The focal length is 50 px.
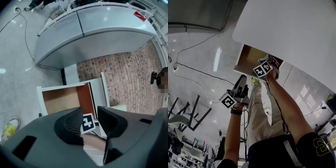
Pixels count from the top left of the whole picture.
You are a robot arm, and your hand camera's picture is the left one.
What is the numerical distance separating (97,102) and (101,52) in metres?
0.671

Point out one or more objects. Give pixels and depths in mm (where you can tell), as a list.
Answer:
- grey cabinet (92, 29)
- drawer (62, 100)
- brick wall (128, 75): 662 mm

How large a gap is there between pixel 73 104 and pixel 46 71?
68.6cm

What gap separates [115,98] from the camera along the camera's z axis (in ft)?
2.467

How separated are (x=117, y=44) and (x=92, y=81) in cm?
58.5

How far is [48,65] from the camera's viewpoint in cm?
67.0

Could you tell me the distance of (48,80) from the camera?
0.699 meters

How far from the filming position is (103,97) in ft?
0.997

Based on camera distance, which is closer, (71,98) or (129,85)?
(71,98)

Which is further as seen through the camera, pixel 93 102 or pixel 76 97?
pixel 76 97

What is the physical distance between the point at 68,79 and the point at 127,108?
1.294 metres

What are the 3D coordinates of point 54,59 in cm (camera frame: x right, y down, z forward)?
(-38.6, -31.7, 56.3)

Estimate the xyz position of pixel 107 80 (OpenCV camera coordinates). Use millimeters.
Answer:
(390, -58, 782)

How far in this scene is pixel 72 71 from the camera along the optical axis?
3.122 ft

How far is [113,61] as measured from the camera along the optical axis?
72.7cm

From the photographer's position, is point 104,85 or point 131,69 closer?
point 104,85

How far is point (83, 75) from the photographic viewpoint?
2.950 feet

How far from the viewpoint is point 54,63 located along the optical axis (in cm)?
68.5
